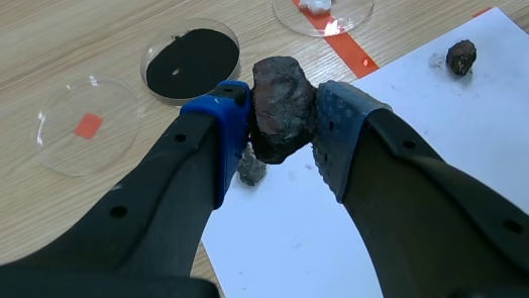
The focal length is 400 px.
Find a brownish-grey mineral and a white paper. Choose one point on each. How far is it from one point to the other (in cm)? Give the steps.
Brownish-grey mineral: at (461, 56), depth ≈ 28.8 cm
White paper: at (287, 251), depth ≈ 24.9 cm
Offset across the image ≈ 18.3 cm
Depth offset = 28.8 - 24.9 = 3.9 cm
Total distance = √(offset across the image² + depth offset²) = √(18.3² + 3.9²) = 18.7 cm
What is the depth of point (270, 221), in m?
0.260
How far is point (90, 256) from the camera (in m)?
0.066
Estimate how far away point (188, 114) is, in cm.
11.0
